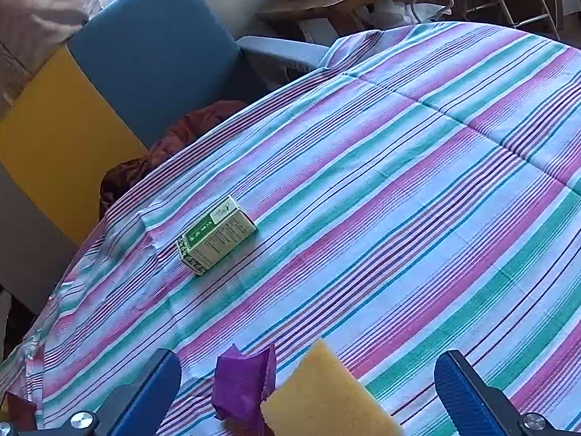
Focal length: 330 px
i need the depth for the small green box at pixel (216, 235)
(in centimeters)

27.8 cm.

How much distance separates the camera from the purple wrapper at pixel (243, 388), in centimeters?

17.8 cm.

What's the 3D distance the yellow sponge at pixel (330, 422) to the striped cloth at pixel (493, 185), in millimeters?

201 mm.

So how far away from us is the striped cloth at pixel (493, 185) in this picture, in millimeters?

214 mm.

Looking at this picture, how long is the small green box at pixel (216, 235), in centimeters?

7.1 cm.

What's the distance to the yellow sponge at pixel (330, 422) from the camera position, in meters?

0.143 m.

